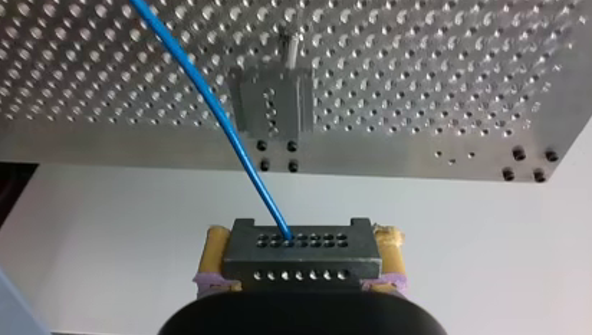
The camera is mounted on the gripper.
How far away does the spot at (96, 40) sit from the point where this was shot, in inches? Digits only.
13.6
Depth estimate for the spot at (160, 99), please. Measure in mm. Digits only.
386
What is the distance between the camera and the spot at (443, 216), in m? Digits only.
0.898
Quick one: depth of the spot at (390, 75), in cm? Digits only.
34.9
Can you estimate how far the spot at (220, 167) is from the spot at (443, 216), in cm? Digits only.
60.1
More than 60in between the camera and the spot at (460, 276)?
no
